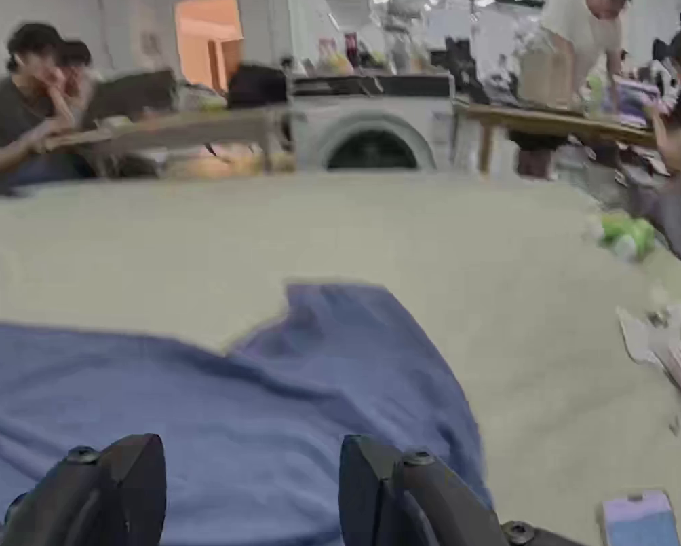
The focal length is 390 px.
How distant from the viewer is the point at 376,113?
1.278 m

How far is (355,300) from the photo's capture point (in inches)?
16.22

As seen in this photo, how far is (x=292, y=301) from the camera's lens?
42.7cm

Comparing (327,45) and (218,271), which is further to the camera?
(327,45)

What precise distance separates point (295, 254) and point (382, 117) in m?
0.900

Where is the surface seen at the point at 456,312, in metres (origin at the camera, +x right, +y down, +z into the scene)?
(0.137, 0.046, 0.446)

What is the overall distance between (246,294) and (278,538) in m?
0.318

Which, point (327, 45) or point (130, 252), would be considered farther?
point (327, 45)

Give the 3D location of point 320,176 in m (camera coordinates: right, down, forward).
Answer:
(-0.050, -0.264, 1.039)

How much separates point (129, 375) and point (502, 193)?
2.884 feet

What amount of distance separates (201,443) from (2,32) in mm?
5716

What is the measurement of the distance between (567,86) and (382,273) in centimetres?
121.5

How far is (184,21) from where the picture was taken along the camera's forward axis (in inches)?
198.05

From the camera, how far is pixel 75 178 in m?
1.270

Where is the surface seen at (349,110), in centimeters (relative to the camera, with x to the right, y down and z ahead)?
(4.9, -56.3, 128.0)

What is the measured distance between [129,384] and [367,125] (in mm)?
1211

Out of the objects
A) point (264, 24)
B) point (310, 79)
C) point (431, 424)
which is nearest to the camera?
point (431, 424)

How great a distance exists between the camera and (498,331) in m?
0.412

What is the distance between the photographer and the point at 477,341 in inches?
15.65

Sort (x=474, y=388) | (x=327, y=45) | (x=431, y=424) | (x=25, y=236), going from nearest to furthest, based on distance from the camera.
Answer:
(x=431, y=424), (x=474, y=388), (x=25, y=236), (x=327, y=45)

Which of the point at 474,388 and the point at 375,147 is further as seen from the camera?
the point at 375,147

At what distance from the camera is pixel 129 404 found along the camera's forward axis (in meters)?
0.293

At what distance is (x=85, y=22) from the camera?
4.170 meters
